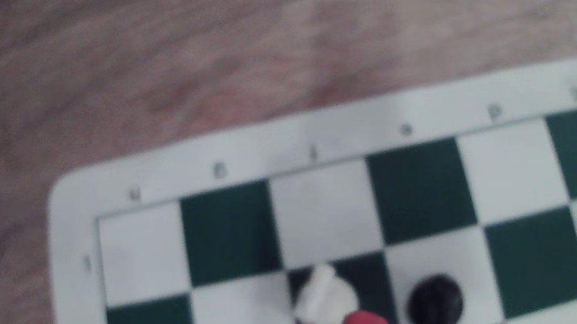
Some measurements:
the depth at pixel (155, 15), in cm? 29.4 cm
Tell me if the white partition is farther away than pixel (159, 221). not in view
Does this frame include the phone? no
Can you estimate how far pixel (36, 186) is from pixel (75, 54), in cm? 6.7 cm
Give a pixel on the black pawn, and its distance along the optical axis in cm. (435, 303), 20.5 cm
